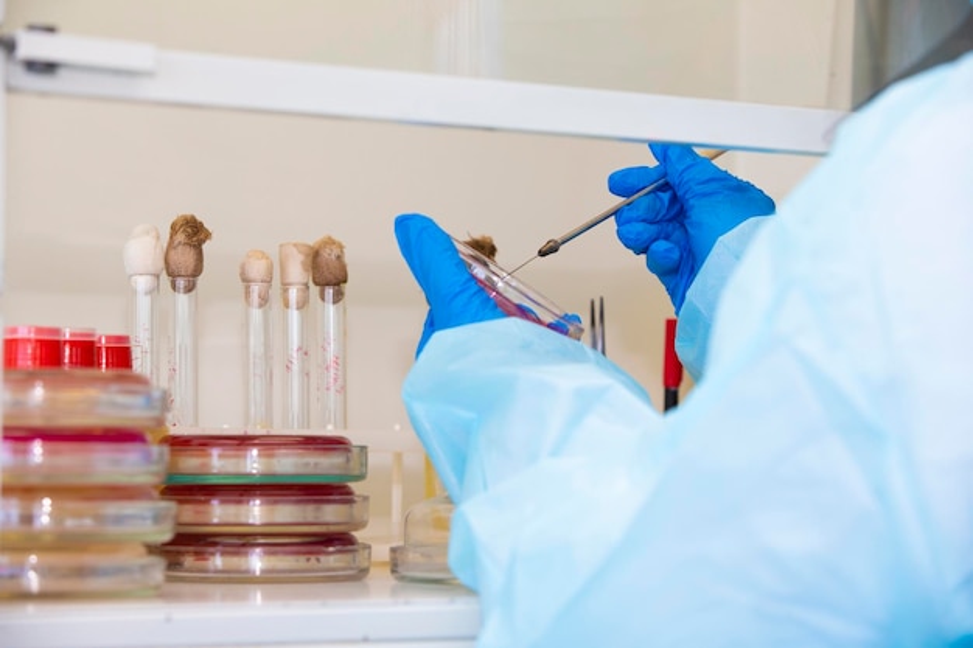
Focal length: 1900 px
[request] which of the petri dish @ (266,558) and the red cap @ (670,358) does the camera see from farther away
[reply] the red cap
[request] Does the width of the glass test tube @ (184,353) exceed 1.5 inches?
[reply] no
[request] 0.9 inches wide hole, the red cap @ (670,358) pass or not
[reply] yes
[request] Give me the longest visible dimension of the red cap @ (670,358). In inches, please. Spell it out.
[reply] two inches
